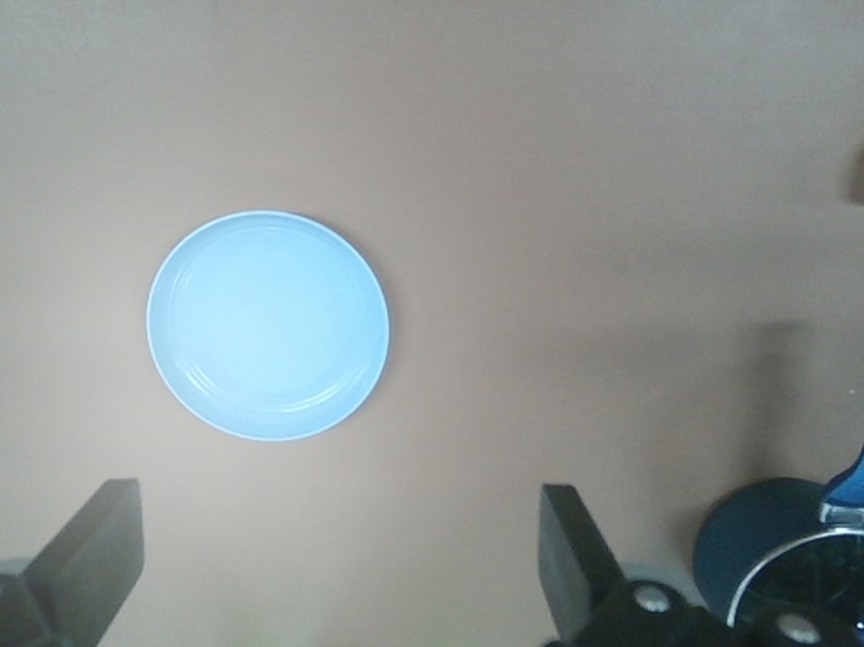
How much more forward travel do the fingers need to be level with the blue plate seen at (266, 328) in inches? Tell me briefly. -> Still 16.0 inches.
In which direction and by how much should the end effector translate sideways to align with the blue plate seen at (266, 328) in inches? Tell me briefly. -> Around 3.6 inches left.
